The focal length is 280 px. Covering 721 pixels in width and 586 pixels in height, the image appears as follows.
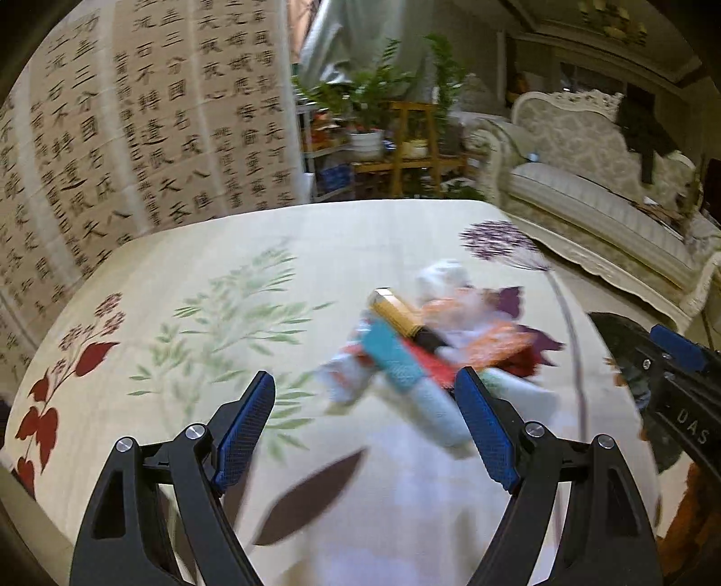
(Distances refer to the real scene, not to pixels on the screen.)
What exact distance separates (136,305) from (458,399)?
367 millimetres

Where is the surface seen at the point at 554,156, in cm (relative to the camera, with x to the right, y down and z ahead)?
(133.8, -102.7, 139.1)

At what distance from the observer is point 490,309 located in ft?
0.58

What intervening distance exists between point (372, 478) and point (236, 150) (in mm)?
988

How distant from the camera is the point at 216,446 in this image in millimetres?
67

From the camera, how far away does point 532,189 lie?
3.883 feet

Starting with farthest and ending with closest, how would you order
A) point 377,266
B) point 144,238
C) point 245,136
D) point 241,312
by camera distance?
point 245,136
point 144,238
point 377,266
point 241,312

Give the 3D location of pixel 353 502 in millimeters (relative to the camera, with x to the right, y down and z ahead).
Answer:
(-6, 113, 127)

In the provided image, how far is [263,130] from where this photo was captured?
0.79 metres

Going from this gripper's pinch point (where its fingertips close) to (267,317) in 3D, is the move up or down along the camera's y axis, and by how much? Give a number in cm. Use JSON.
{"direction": "up", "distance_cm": 2.2}

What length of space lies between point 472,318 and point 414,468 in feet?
0.34

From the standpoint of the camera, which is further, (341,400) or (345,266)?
(345,266)

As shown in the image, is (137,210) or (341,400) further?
(137,210)

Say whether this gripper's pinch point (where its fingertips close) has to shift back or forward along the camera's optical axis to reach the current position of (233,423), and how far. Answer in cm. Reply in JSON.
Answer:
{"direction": "back", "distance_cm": 5.3}

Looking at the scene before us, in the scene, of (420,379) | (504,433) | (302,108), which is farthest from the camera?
(302,108)

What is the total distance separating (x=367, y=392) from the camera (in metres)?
0.18

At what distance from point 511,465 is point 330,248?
297mm

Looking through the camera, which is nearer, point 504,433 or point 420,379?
point 504,433

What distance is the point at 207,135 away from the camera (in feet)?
2.17

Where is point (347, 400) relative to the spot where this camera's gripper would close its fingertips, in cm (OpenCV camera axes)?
(-1.1, 3.0, 4.5)

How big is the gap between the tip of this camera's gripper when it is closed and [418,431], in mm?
64

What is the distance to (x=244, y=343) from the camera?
21.9 cm

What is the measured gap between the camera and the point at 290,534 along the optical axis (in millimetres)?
110

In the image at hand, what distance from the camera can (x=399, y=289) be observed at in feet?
0.86

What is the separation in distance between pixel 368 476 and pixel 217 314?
0.20 meters

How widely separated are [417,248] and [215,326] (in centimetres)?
23.4

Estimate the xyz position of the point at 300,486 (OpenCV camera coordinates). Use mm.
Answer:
(-37, 108, 134)
